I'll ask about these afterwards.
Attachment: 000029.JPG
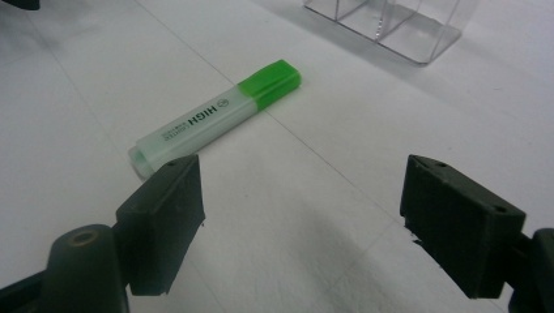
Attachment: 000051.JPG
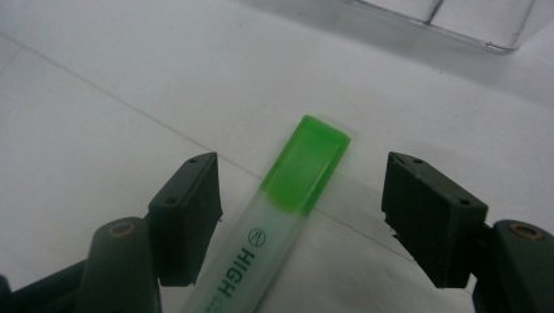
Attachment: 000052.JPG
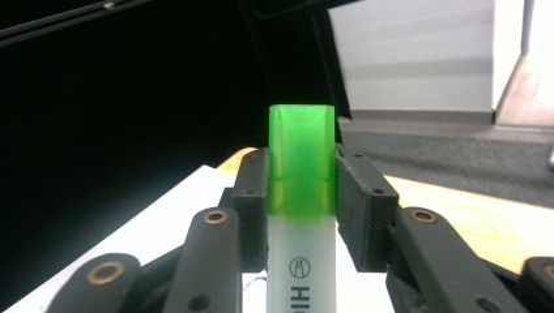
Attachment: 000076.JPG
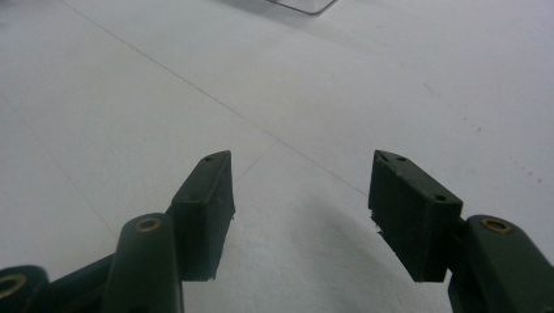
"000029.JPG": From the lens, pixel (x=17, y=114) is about 0.21m away.
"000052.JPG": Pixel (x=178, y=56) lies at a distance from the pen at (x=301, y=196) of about 0.99m.
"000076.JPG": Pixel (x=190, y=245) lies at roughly 0.07m from the camera.
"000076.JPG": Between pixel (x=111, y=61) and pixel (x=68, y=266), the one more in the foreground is pixel (x=68, y=266).
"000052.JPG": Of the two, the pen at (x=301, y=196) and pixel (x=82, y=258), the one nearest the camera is the pen at (x=301, y=196).
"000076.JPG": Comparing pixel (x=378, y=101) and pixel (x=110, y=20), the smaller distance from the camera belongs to pixel (x=378, y=101).
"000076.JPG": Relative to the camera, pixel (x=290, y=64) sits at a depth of 0.20m.
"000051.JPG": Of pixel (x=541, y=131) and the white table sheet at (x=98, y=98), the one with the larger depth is the white table sheet at (x=98, y=98).
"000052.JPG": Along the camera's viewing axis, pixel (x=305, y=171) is 0.10m out.
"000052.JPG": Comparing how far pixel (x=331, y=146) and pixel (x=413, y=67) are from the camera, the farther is pixel (x=413, y=67).
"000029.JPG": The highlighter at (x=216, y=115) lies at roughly 0.18m from the camera.
